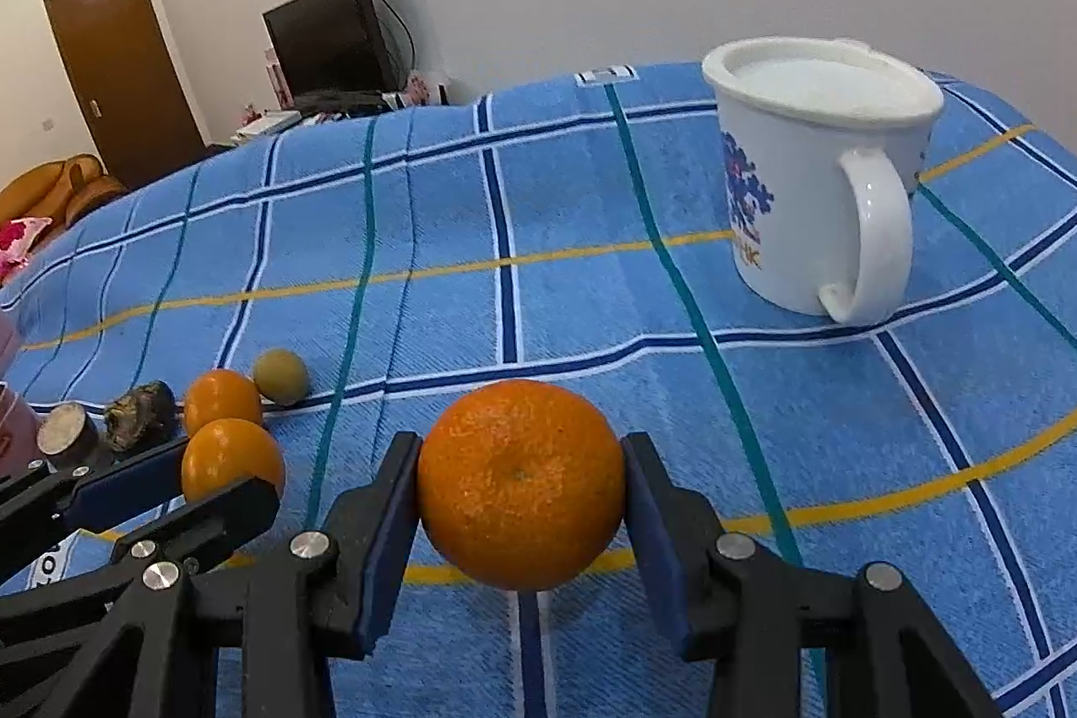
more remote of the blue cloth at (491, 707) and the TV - the TV
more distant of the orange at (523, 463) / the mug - the mug
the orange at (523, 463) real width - 4.3 cm
